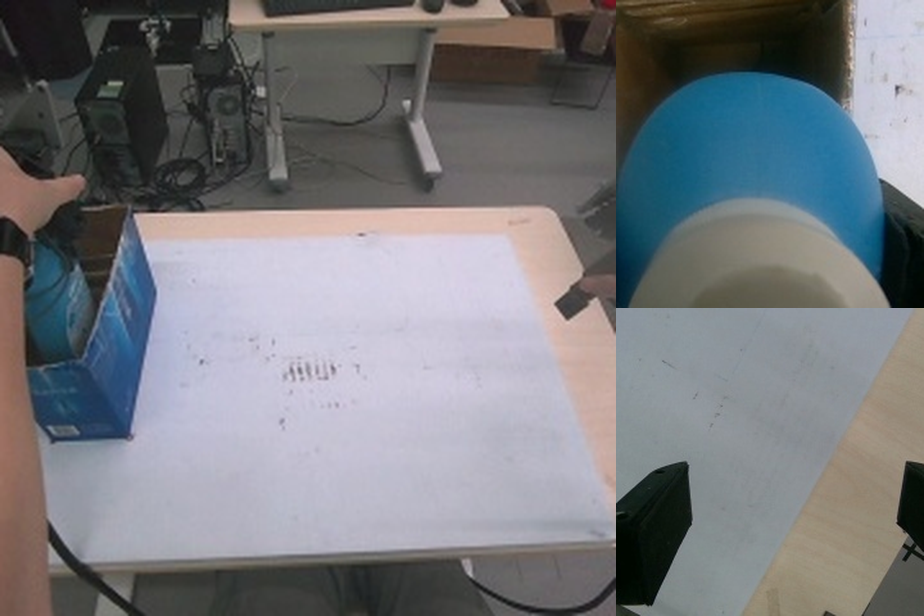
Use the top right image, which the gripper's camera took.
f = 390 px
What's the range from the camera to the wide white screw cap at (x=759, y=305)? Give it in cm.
5.6 centimetres from the camera.

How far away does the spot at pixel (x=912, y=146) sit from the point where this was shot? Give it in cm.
33.6 centimetres, roughly.

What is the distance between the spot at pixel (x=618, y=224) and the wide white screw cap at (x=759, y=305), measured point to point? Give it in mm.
The distance is about 39 millimetres.

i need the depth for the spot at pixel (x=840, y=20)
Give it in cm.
Roughly 15.6 centimetres.

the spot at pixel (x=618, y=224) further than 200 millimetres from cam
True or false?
false

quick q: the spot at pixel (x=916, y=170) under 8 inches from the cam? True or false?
false

